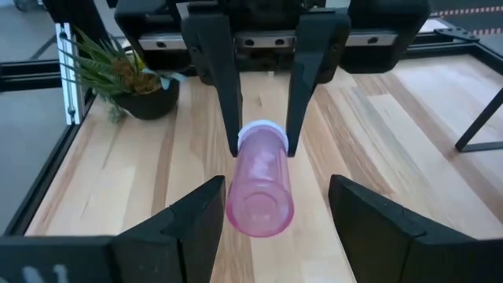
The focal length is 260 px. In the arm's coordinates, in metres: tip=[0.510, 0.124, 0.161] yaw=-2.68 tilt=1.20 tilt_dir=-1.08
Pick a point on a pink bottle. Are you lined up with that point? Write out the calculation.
Pink bottle: pixel (259, 209)
Where the gripper would land if lowered straight down: (279, 186)
Offset right in the picture ≈ -0.009 m
Offset up in the picture ≈ -0.018 m
Picture right, in the arm's axes = (cos(yaw), sin(yaw)) = (cos(-2.68), sin(-2.68)) = (-0.895, -0.445)
Picture up, in the arm's axes = (-sin(yaw), cos(yaw)) = (0.445, -0.895)
Move = offset right × picture right + offset up × picture up = -0.009 × (-0.895, -0.445) + (-0.018) × (0.445, -0.895) = (0.000, 0.020) m
New position = tip + move = (0.510, 0.124) + (0.000, 0.020) = (0.510, 0.144) m
Distance to move = √(0.000² + 0.020²) = 0.02000 m
Lined up (within 0.02 m)? 0.02000 ≥ 0.02, so no
